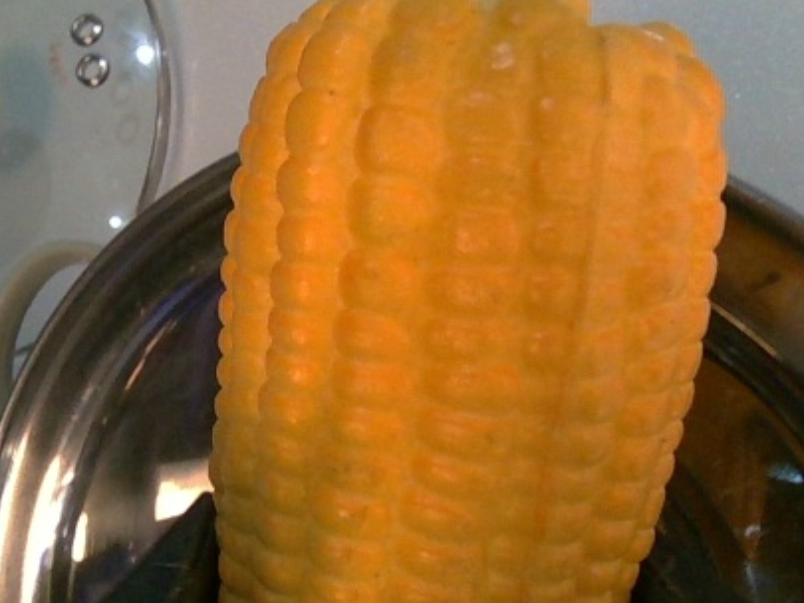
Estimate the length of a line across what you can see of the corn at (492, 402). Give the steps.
Real size ≈ 4.7 cm
Opposite edges: (222, 387), (683, 414)
Size in pixels = √((683 − 222)² + (414 − 387)²) = 462 px
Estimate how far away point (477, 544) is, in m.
0.075
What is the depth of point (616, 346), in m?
0.072
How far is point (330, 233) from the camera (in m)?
0.075
